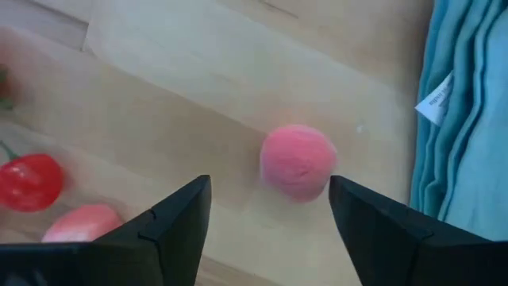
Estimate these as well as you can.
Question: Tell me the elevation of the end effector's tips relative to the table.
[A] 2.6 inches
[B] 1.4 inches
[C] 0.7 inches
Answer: C

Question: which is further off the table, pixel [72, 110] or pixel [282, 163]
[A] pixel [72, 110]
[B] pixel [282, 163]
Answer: B

